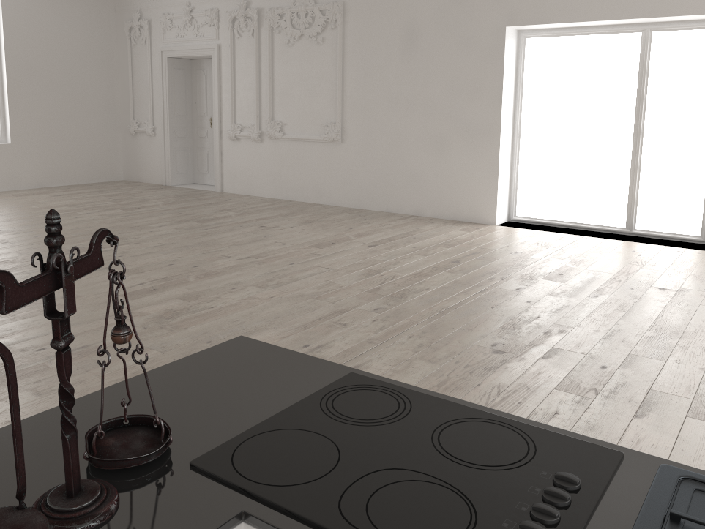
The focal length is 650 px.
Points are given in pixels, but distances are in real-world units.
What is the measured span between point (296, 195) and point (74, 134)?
4.82 metres

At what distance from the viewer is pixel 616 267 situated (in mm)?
6461

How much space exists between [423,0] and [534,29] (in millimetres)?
1556

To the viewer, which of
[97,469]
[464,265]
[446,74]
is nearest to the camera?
[97,469]

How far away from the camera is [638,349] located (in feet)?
14.0

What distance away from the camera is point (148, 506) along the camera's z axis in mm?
1074

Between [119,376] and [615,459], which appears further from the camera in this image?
[119,376]

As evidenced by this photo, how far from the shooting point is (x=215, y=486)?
1.13 meters

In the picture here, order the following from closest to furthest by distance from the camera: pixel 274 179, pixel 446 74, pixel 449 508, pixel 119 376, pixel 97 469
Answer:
1. pixel 449 508
2. pixel 97 469
3. pixel 119 376
4. pixel 446 74
5. pixel 274 179

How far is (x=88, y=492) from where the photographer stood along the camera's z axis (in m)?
1.06

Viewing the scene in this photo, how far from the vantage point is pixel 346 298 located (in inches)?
208

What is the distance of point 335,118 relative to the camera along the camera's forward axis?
32.4ft

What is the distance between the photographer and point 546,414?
3.36 metres

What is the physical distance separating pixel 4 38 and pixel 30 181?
251 centimetres

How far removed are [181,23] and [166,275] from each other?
7.22m

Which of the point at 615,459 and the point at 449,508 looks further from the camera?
the point at 615,459

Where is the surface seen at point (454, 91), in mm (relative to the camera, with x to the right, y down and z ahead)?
(1396, -2351, 8648)

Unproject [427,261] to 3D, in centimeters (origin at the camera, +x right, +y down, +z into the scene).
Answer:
(76, -3, 658)

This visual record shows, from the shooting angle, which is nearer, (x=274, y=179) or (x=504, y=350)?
(x=504, y=350)

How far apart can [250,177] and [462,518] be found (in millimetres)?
10460

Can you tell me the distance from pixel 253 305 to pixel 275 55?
21.2ft

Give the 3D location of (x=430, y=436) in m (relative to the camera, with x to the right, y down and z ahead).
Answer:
(0.15, 0.33, 1.29)

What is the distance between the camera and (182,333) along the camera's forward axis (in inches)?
175
